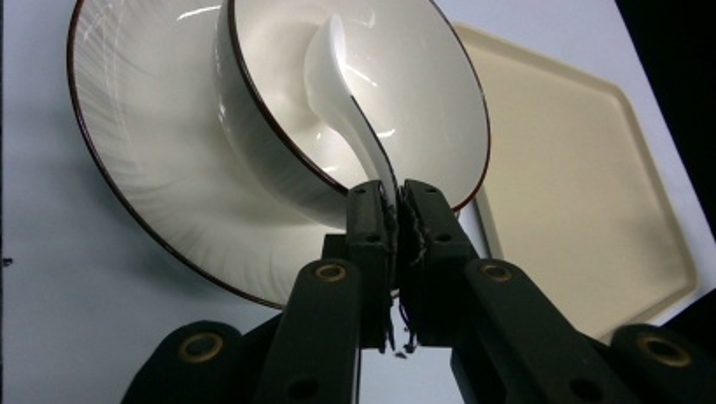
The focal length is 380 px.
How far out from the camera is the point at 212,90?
0.166 metres

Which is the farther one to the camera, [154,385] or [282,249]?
[282,249]

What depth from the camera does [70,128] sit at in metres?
0.138

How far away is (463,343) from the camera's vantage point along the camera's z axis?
0.077m

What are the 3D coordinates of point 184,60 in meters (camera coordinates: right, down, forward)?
(-0.073, -0.060, 0.159)

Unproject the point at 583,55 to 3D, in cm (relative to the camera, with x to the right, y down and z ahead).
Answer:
(29.4, -19.2, 49.3)

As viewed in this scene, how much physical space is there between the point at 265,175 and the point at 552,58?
14.99 inches

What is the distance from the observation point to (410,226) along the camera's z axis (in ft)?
0.304

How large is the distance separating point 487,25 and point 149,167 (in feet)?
1.093

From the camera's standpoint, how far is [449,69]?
0.572 ft

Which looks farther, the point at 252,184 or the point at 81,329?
the point at 252,184

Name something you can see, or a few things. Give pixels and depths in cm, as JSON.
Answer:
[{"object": "white spoon", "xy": [335, 70], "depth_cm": 13.0}, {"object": "bowl", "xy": [422, 88], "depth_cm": 17.8}]

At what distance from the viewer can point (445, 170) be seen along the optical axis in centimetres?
16.0

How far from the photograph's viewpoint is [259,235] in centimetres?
15.2

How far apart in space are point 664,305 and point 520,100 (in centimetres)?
25.8

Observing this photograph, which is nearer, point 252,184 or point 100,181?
point 100,181

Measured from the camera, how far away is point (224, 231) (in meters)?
0.144

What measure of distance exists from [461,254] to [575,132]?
1.271 feet
